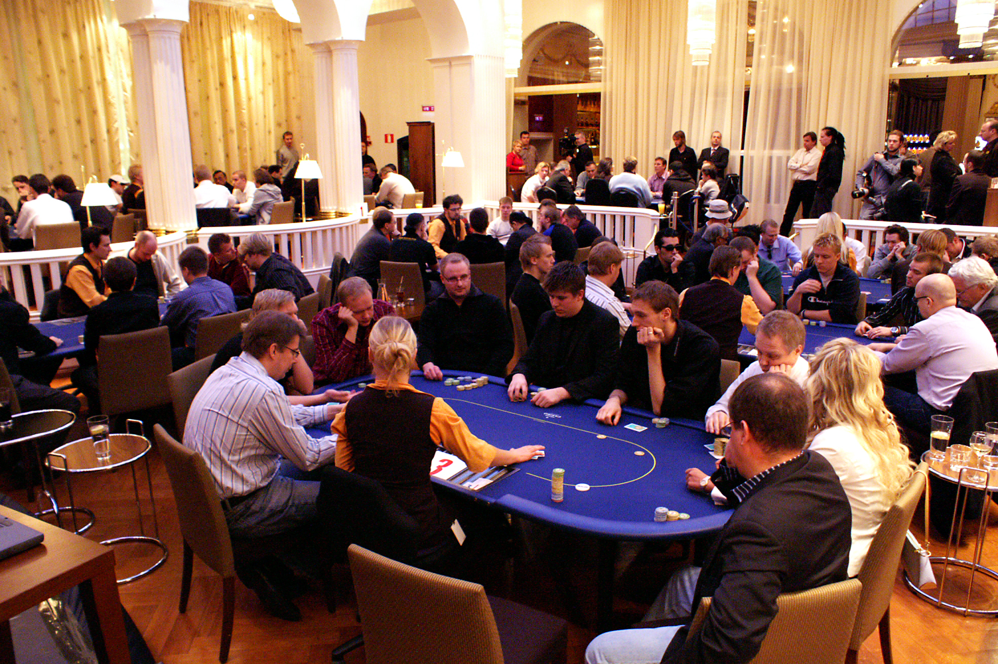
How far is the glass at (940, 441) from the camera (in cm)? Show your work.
Opposite edges: (942, 414), (937, 461)
Actual span ≈ 20.2 cm
Span in pixels = √((942 − 937)² + (461 − 414)²) = 47 px
Focal length ≈ 750 px
Depth = focal length × actual span ÷ span in pixels = 750 × 20.2 ÷ 47 = 322.3 cm
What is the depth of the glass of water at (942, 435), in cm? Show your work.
Opposite edges: (943, 414), (936, 461)
Actual span ≈ 20.1 cm
Span in pixels = √((943 − 936)² + (461 − 414)²) = 48 px
Depth = focal length × actual span ÷ span in pixels = 750 × 20.1 ÷ 48 = 314.1 cm
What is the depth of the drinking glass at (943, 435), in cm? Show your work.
Opposite edges: (943, 414), (935, 461)
Actual span ≈ 20.1 cm
Span in pixels = √((943 − 935)² + (461 − 414)²) = 48 px
Depth = focal length × actual span ÷ span in pixels = 750 × 20.1 ÷ 48 = 314.1 cm
